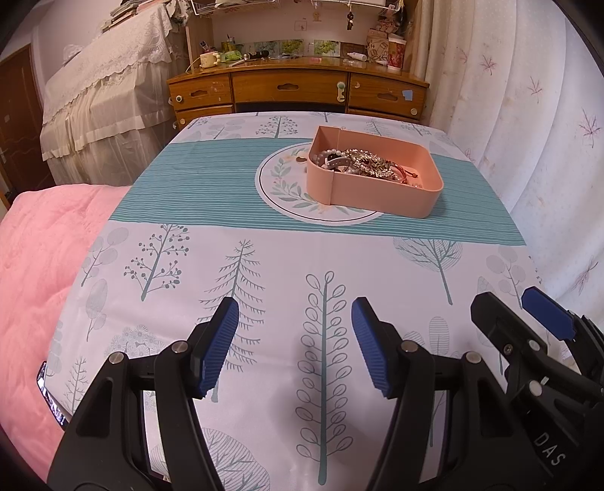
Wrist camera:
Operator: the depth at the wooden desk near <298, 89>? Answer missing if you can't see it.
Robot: Around 82.9cm
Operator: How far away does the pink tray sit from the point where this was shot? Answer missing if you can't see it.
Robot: Around 25.8cm
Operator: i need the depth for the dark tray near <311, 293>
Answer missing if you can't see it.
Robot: missing
